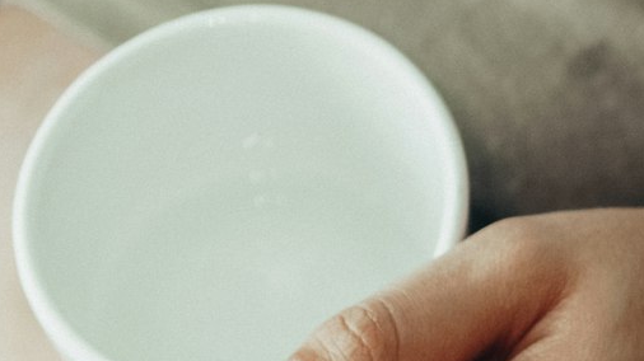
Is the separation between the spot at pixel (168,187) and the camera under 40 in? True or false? True.
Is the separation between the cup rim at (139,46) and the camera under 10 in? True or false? False.
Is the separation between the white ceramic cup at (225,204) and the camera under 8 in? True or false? False.
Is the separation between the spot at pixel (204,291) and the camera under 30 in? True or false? True.
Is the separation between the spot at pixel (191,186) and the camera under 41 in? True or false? True.
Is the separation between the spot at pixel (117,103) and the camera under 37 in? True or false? True.
